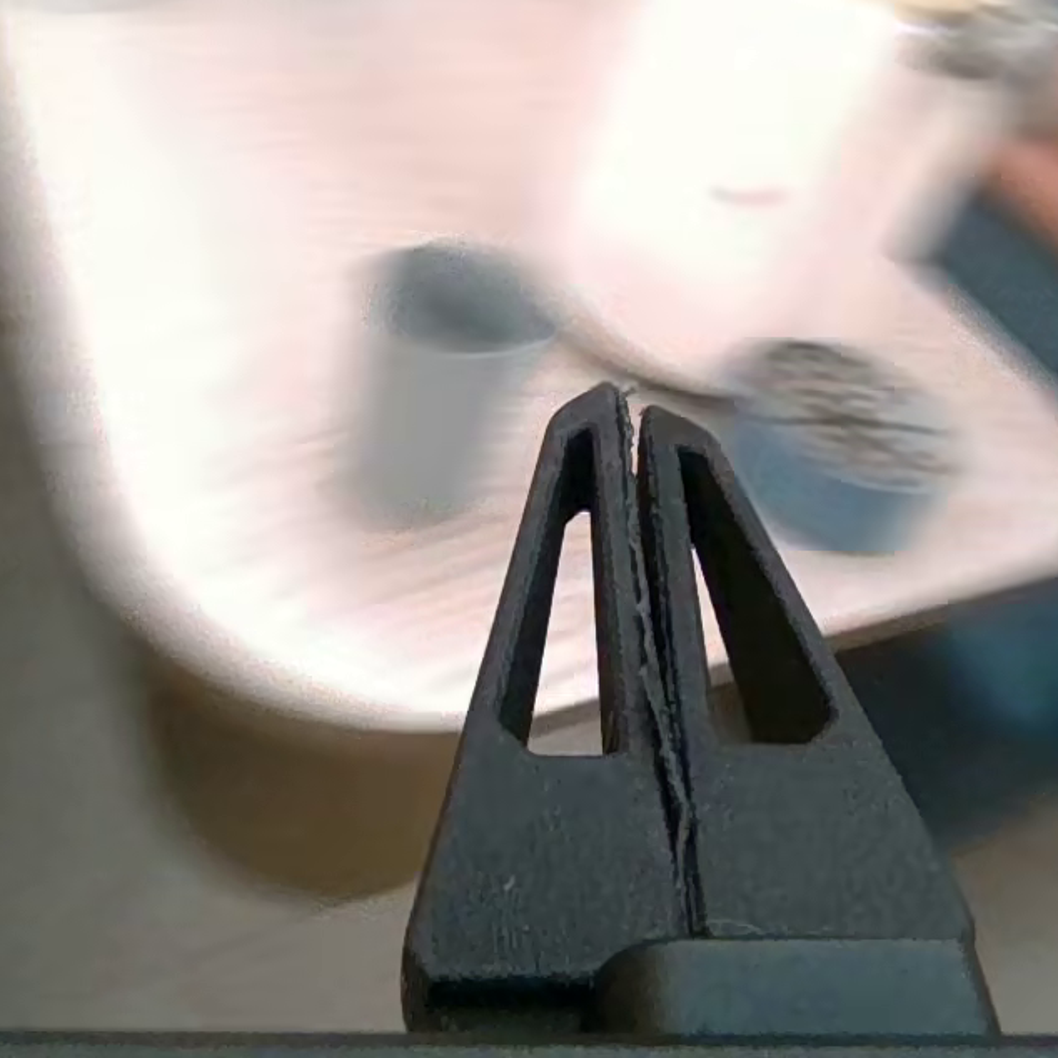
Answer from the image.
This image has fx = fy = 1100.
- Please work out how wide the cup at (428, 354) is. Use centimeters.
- 6.5 cm.
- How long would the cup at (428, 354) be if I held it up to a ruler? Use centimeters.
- 12.8 cm.
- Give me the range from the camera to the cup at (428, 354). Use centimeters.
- 44.5 cm.
